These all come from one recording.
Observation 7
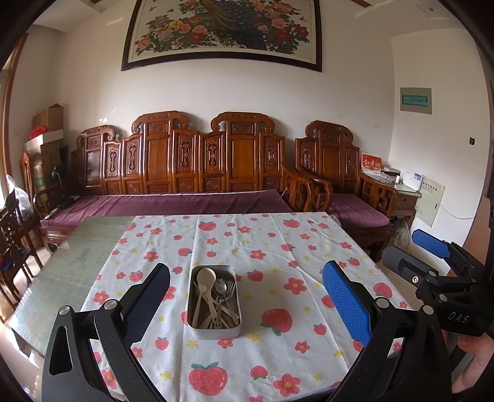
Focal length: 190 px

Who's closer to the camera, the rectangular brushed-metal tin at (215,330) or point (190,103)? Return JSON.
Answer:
{"estimate": "rectangular brushed-metal tin at (215,330)"}
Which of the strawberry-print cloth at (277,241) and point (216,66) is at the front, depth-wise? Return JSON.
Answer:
{"estimate": "strawberry-print cloth at (277,241)"}
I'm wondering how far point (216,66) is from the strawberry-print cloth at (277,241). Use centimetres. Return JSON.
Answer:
{"estimate_cm": 144.8}
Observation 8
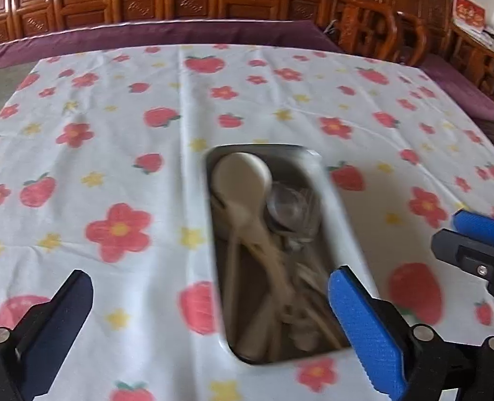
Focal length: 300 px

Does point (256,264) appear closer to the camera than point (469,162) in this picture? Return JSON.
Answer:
{"estimate": true}
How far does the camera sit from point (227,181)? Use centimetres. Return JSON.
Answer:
{"estimate_cm": 30.4}
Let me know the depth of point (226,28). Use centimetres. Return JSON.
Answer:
{"estimate_cm": 98.4}
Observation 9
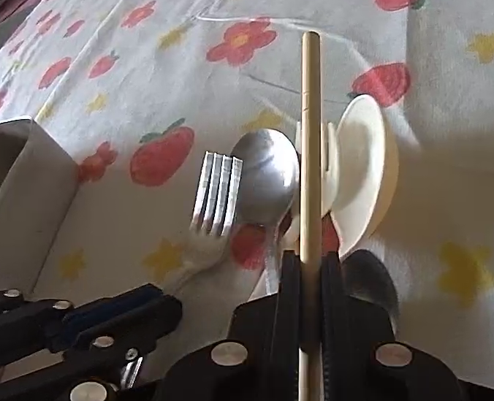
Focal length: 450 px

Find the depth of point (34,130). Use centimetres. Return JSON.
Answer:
{"estimate_cm": 27.7}
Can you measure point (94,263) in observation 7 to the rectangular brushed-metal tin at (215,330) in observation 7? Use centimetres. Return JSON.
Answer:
{"estimate_cm": 53.2}
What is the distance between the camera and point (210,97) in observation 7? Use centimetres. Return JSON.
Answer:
{"estimate_cm": 134.5}
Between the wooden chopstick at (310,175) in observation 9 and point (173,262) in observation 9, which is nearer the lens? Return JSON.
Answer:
{"estimate": "wooden chopstick at (310,175) in observation 9"}
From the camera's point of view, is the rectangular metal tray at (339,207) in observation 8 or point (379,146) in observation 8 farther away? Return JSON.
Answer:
{"estimate": "point (379,146) in observation 8"}
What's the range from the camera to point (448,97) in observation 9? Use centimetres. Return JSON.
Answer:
{"estimate_cm": 20.6}
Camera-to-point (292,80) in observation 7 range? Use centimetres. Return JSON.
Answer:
{"estimate_cm": 133.9}
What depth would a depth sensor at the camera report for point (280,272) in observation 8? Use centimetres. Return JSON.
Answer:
{"estimate_cm": 25.6}
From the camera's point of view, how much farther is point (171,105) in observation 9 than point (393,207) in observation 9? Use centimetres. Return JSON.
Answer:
{"estimate_cm": 12.2}
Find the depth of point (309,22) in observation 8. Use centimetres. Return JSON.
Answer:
{"estimate_cm": 114.6}
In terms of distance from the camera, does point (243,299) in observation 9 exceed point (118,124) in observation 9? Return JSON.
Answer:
{"estimate": false}
